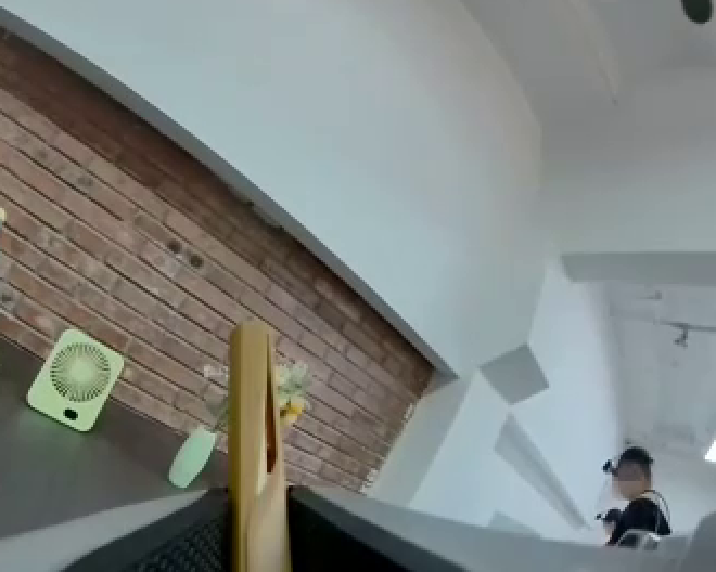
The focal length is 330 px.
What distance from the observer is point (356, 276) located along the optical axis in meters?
1.01

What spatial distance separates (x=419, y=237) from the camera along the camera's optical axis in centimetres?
118.1

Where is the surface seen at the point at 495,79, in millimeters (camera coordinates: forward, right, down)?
(1658, 774, -1102)

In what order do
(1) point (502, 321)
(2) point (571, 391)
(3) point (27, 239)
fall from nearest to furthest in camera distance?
(3) point (27, 239) → (1) point (502, 321) → (2) point (571, 391)

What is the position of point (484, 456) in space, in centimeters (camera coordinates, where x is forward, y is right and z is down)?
(140.0, 61.5, 75.5)

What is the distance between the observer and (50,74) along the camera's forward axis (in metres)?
0.56

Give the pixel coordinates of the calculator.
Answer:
[254, 536]

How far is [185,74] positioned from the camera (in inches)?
26.93

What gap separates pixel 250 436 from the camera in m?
0.10

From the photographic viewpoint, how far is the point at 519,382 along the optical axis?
1.42 metres

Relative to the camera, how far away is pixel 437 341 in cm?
124.0

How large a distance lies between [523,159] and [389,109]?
1.03m

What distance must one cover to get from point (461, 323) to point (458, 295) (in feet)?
0.37

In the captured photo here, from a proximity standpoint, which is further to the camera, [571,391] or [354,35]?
[571,391]

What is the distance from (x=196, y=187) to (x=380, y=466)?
49.21 inches

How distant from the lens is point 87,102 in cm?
63.1

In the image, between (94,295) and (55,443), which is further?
(94,295)

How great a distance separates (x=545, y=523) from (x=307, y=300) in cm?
369.3
